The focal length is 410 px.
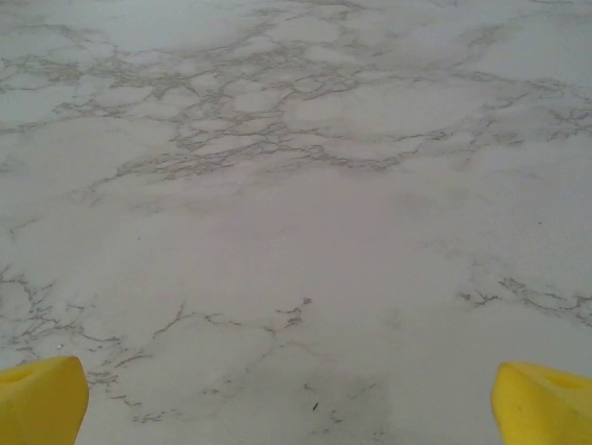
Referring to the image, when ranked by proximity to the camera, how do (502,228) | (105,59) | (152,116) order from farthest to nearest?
1. (105,59)
2. (152,116)
3. (502,228)

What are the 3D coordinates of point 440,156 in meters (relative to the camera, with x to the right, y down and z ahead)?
(0.080, -0.037, 0.228)

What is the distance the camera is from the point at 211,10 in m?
0.357

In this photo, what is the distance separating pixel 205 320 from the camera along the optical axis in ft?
0.565

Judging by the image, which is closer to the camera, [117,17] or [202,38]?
[202,38]

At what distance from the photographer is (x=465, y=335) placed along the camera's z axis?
0.163 metres

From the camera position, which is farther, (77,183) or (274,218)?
(77,183)

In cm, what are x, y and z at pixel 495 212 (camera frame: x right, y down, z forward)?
(9.7, -0.5, 20.2)

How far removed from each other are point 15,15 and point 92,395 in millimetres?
387

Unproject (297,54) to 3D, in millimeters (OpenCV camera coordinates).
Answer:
(1, -124, 303)

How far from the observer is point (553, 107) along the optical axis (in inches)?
9.91

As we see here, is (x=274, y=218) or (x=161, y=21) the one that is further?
(x=161, y=21)

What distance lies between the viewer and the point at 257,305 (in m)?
0.175

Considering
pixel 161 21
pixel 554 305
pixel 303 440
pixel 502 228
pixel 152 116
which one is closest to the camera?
pixel 303 440

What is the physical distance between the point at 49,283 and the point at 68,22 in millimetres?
282

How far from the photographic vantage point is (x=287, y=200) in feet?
0.698

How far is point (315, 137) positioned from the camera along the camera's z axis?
0.243 meters

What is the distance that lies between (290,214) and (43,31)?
307 millimetres

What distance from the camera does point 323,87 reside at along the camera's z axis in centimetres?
27.5

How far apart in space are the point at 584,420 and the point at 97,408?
15.2 cm

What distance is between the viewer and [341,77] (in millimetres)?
281

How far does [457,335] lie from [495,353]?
0.048 ft

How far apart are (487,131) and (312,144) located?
10.2cm
